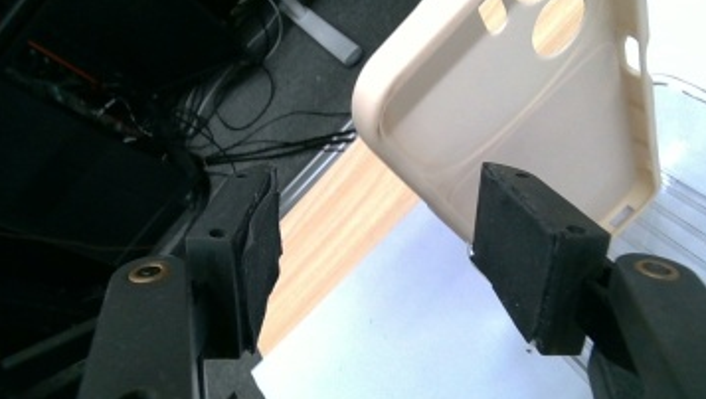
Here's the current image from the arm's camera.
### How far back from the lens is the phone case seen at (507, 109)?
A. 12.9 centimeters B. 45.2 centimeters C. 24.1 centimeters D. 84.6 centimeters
A. 12.9 centimeters

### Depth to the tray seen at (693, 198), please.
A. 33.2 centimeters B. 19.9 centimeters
B. 19.9 centimeters

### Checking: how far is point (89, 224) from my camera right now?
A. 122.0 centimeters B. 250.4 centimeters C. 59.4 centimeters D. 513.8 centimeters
A. 122.0 centimeters

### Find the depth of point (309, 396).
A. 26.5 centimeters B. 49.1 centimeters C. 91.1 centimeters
A. 26.5 centimeters

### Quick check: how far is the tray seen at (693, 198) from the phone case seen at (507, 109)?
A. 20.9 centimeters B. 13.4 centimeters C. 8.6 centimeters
B. 13.4 centimeters

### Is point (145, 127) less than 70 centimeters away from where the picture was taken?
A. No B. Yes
A. No

